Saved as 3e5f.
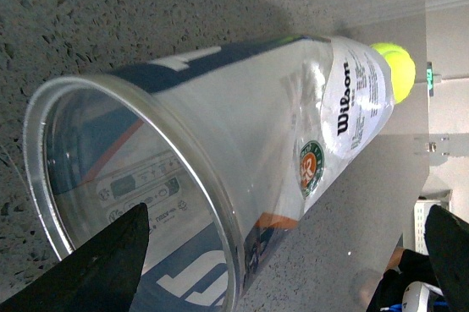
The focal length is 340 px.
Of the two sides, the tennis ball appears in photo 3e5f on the right.
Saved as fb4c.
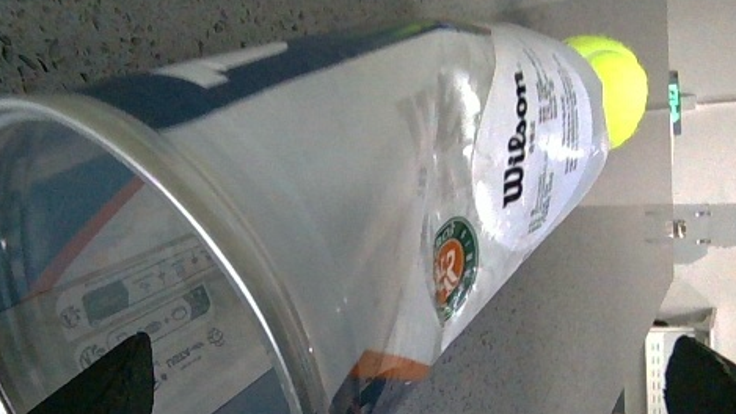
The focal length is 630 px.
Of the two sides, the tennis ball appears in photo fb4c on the right.
